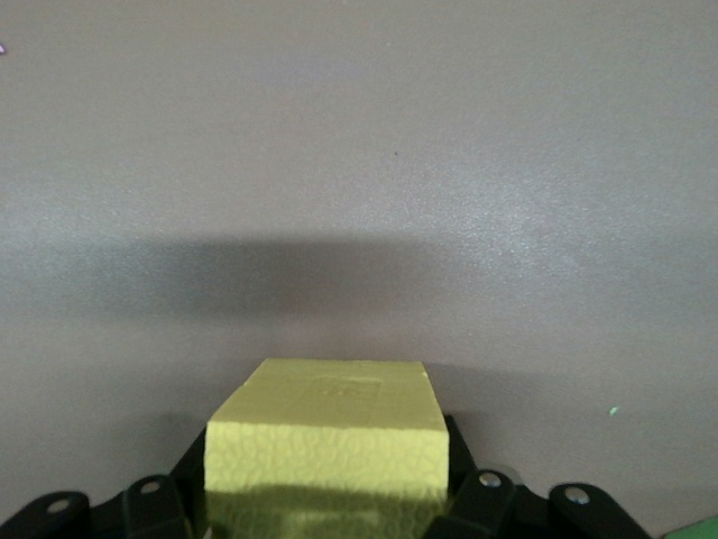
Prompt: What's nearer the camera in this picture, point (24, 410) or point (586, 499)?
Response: The closer one is point (586, 499).

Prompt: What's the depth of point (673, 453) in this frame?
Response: I'd estimate 158 mm.

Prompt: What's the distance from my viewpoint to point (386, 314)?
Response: 162 mm, roughly.

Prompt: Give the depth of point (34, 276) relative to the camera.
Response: Somewhere near 169 mm.

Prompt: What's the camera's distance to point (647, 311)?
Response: That's 157 mm.

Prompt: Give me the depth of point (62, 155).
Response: Its depth is about 167 mm.

